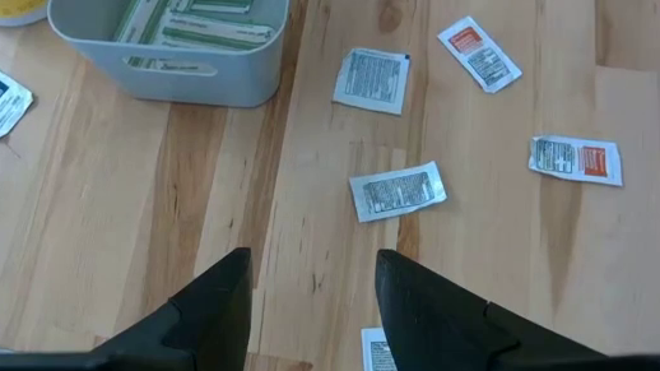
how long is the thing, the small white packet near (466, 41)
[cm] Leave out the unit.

6.3

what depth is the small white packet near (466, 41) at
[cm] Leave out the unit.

31.3

